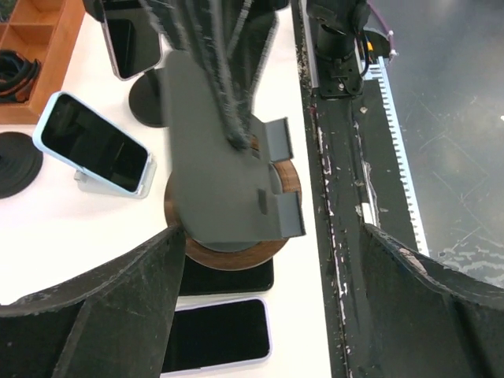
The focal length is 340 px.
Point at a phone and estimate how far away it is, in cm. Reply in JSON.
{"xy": [76, 135], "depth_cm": 39.6}
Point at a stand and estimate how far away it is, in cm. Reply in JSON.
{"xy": [4, 161], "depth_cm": 51.6}
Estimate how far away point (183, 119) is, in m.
0.117
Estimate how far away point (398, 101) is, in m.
0.552
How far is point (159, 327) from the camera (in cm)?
11.3
